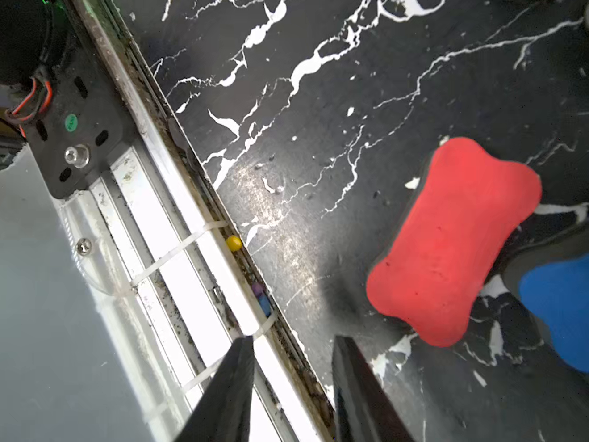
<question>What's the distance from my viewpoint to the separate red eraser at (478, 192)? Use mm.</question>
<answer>Estimated at 110 mm.</answer>
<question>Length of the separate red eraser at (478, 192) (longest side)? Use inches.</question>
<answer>2.6 in or so.</answer>
